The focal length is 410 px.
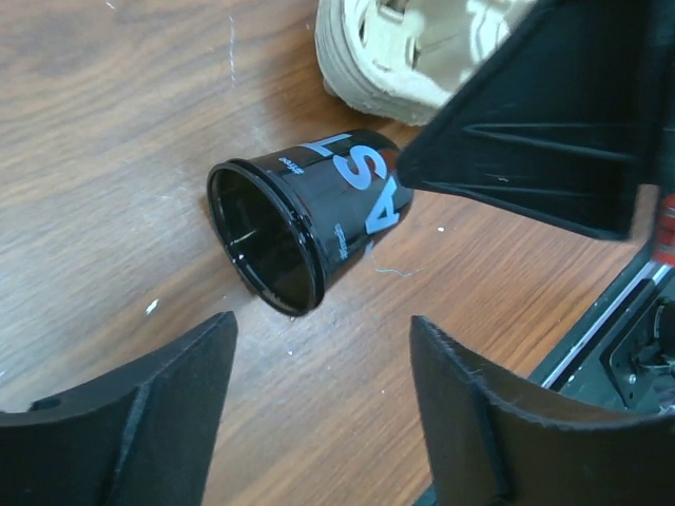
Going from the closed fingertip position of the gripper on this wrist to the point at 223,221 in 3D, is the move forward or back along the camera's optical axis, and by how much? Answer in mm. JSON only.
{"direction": "forward", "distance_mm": 79}

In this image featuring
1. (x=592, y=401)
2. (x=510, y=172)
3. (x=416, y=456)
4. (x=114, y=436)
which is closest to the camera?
(x=114, y=436)

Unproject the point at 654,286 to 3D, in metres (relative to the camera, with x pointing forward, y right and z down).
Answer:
(0.462, 0.352, 0.034)

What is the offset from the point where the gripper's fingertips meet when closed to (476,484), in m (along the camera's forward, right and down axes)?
(-0.069, 0.034, 0.020)

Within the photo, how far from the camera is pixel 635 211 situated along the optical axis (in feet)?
0.334

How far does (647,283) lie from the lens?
1.509 ft

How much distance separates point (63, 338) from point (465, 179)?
0.211m

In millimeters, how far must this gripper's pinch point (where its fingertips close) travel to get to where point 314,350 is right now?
132

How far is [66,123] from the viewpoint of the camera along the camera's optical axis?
214 mm

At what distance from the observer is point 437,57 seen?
0.267 meters

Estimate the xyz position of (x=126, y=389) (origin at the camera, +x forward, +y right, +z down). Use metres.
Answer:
(0.081, -0.043, 0.026)

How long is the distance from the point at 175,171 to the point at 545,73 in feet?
0.657

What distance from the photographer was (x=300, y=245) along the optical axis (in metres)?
0.183

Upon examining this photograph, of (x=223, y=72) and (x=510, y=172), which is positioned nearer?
(x=510, y=172)

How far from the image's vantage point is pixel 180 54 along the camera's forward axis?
241 millimetres

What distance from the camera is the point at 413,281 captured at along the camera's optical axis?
0.313 m

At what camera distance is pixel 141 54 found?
9.11 inches

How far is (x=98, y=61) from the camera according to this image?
8.72 inches

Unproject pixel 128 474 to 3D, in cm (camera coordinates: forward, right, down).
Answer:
(7.3, -3.9, 3.9)

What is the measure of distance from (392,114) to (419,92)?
2.4 cm

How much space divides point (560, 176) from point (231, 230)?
0.169m

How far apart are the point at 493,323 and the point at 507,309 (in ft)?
0.069

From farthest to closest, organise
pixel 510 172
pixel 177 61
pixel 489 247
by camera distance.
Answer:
pixel 489 247
pixel 177 61
pixel 510 172

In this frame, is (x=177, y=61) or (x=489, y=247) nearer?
(x=177, y=61)

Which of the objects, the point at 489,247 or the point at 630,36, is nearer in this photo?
the point at 630,36

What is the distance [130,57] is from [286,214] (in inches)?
5.58

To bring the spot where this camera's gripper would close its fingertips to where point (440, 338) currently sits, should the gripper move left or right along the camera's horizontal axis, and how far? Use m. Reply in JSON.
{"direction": "right", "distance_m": 0.036}
